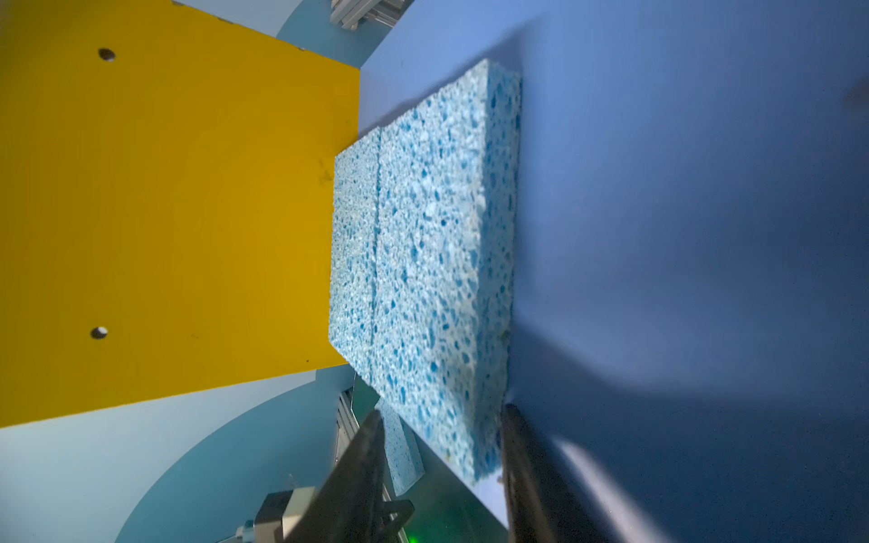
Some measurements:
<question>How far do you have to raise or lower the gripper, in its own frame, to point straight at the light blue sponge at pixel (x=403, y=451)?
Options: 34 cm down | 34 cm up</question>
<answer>34 cm down</answer>
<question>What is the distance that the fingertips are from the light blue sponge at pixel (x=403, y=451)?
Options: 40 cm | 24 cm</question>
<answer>40 cm</answer>
